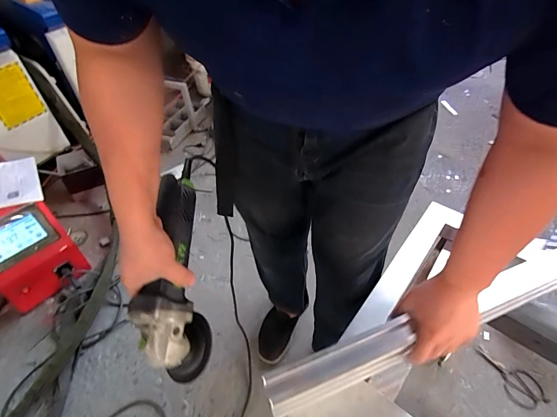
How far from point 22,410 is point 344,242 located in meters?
1.073

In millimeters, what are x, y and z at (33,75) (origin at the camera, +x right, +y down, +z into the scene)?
(-1169, -640, 1629)

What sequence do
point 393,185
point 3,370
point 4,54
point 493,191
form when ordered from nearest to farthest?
point 493,191
point 393,185
point 3,370
point 4,54

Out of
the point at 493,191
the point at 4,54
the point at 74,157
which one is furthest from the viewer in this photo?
the point at 74,157

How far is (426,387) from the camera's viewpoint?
98.8 cm

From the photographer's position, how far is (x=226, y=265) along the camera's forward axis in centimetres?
132.7

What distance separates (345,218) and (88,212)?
1.422 meters

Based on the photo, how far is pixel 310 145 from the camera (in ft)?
1.678

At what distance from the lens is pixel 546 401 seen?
950 mm

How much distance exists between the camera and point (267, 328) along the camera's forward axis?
1.111 meters

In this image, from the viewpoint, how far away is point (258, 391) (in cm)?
100.1

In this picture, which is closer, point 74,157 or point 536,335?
point 536,335

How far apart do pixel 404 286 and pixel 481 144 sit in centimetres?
142.4

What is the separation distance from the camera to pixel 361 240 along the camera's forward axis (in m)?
0.612

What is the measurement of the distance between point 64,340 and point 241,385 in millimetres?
589

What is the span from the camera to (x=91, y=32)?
12.84 inches

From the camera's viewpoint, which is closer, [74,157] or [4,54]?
[4,54]

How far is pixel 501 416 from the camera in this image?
93.6cm

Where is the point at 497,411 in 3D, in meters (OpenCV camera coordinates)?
(0.624, 0.577, 0.944)

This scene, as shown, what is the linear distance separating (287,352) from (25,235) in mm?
962

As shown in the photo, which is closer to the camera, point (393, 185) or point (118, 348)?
point (393, 185)

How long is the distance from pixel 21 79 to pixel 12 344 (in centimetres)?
116.8

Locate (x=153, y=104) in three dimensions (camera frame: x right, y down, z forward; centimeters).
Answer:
(-15.9, -13.3, 43.0)
